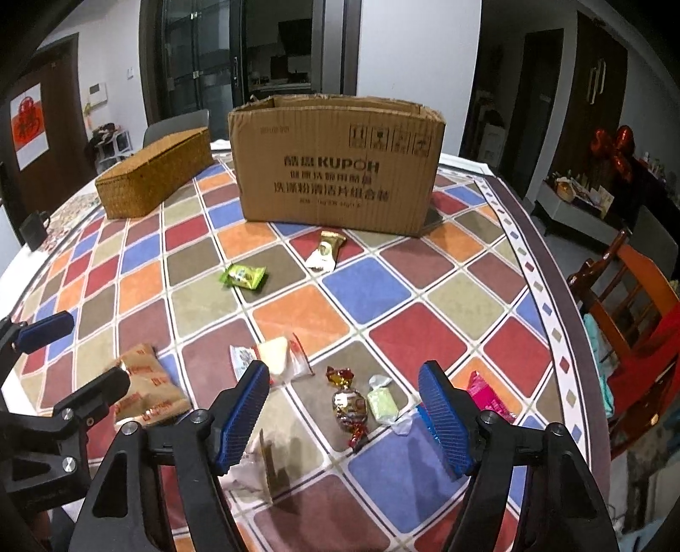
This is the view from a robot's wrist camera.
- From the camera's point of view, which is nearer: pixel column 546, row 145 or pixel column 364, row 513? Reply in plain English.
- Weighing pixel column 546, row 145 against pixel column 364, row 513 for camera distance, the nearer is pixel column 364, row 513.
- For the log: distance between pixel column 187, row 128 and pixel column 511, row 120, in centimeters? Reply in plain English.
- The distance from pixel column 187, row 128 to pixel column 511, row 120 is 340.3 cm.
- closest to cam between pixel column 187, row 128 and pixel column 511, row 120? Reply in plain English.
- Comparing pixel column 187, row 128 and pixel column 511, row 120, the smaller distance from the camera belongs to pixel column 187, row 128.
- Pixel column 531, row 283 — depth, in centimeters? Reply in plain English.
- The range from the camera to pixel column 531, row 283 is 27.0 cm.
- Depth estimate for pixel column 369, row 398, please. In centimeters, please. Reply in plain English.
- From the lens, pixel column 369, row 398 is about 17.4 cm away.
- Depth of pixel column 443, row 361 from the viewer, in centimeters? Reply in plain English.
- The camera sees pixel column 443, row 361 at a depth of 20.2 cm.
